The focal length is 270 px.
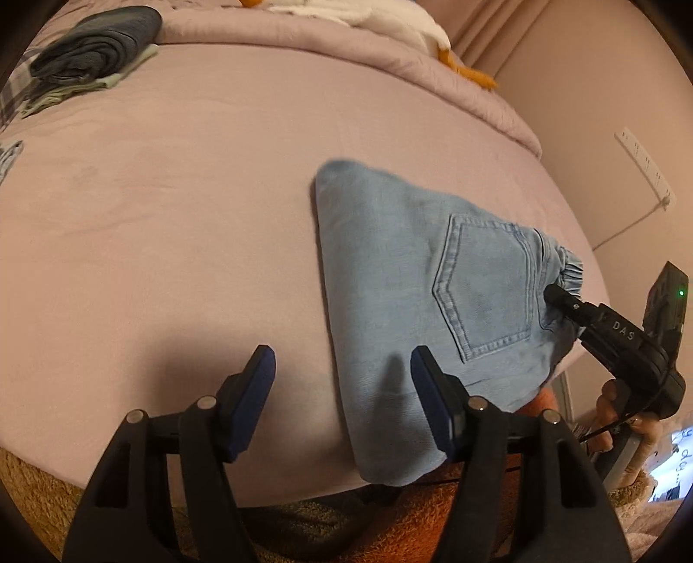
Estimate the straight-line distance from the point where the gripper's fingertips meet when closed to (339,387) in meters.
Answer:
0.023

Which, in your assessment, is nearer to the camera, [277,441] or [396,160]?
[277,441]

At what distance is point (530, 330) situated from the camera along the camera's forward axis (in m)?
0.176

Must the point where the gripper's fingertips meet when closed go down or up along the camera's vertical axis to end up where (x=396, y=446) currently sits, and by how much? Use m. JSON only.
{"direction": "down", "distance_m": 0.046}

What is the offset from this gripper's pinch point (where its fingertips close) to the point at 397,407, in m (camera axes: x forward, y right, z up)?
(-0.011, 0.024, -0.026)

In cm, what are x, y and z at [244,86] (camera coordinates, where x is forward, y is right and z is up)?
(24.9, -13.3, 24.8)

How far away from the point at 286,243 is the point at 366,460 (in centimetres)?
13.6

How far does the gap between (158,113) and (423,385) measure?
0.324 meters

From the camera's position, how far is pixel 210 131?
19.0 cm

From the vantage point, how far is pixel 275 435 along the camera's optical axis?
0.112 metres

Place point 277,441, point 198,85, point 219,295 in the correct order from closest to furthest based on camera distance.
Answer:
1. point 277,441
2. point 219,295
3. point 198,85

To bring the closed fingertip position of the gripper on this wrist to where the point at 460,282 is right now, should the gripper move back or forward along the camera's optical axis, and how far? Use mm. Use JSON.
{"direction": "forward", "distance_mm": 23}

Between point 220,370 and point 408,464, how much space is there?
105 mm

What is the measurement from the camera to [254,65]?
0.964 feet

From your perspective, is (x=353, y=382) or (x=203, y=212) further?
(x=203, y=212)

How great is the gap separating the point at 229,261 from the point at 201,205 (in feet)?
0.163

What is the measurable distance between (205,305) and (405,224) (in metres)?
0.123

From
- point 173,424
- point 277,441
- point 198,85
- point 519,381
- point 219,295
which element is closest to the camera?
point 173,424

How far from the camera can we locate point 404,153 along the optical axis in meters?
0.288

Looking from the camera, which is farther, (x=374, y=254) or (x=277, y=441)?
(x=374, y=254)

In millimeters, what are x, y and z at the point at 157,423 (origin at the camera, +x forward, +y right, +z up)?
(60, -62, -45)

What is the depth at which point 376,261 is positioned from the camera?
0.470 ft

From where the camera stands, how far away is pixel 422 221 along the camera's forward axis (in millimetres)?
157

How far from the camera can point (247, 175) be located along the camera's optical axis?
0.594 feet

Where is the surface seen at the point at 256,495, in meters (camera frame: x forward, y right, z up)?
(0.092, -0.045, -0.103)

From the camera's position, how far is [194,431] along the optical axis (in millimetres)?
57

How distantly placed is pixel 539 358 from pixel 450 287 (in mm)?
117
